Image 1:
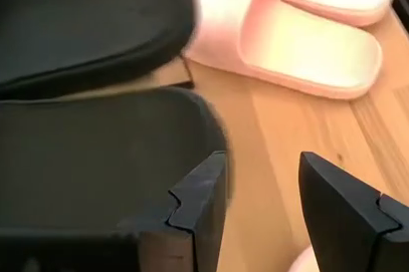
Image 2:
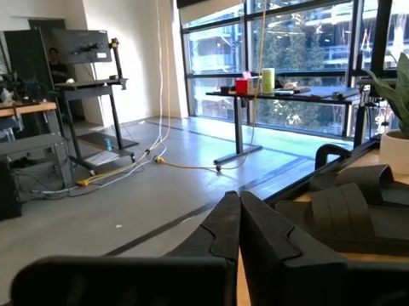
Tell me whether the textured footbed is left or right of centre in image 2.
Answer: Right
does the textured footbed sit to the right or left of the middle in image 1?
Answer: Left
